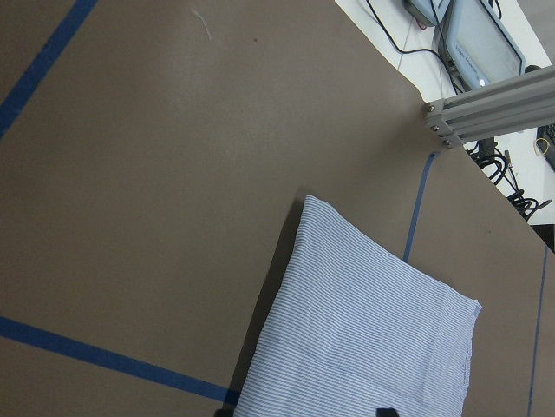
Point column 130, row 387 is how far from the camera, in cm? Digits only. 26.7
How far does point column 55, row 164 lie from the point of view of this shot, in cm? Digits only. 25.2
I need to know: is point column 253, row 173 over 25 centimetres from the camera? Yes.
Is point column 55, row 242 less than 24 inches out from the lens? Yes.
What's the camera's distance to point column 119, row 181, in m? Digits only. 0.276
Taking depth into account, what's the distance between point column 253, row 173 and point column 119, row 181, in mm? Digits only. 114
